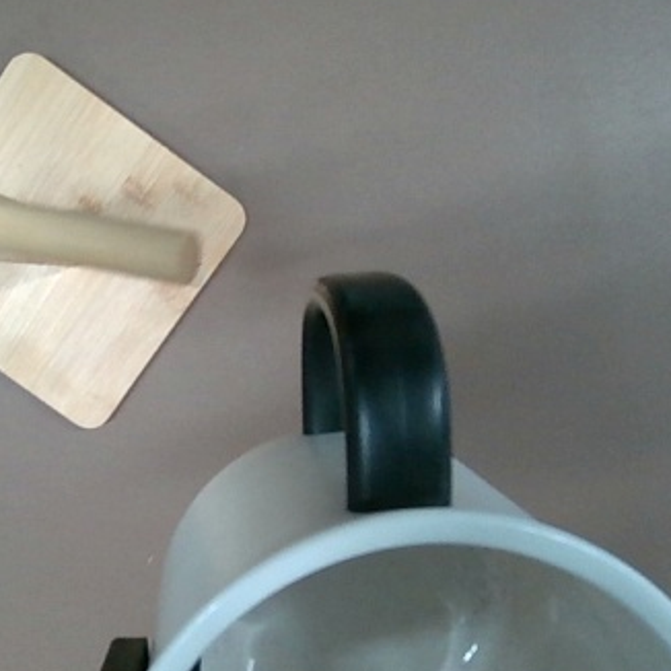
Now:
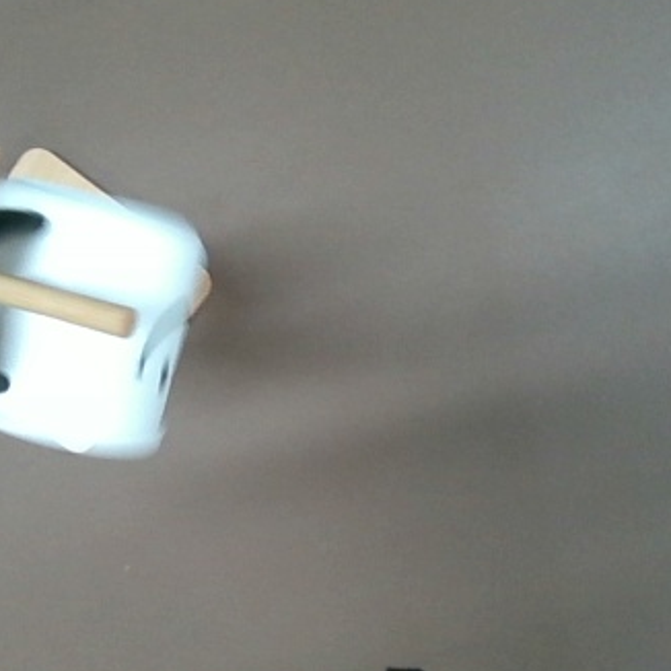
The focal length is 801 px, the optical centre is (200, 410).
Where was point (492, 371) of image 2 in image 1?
[581, 321]
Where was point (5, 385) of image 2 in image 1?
moved
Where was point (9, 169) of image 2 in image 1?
out of view
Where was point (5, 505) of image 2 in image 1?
[0, 488]
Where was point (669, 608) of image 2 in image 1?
out of view
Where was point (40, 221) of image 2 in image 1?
moved
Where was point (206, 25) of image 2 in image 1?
out of view
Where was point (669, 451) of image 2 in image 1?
out of view
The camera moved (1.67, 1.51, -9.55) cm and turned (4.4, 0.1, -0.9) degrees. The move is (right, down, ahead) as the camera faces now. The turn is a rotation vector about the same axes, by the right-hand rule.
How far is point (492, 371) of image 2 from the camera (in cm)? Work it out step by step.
Match in image 1: (581, 321)
Lens distortion: small
Without the rotation = (581, 321) rotated by (-4.4, -0.1, 0.9) degrees = (578, 389)
Parallax in x = 578 − 492 = 86 px
Pixels from centre = 578 − 200 = 378 px
Depth = (focal length × move right − pixels from centre × move ahead) / parallax = (801 × 1.67 − 378 × (-9.55)) / 86 = (1337.67 − (-3609.9)) / 86 = 4947.57 / 86 = 57.5 cm
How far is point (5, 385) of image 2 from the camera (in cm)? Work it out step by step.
Match in image 1: it moved, so can't triangulate
Depth ≈ 27.6 cm
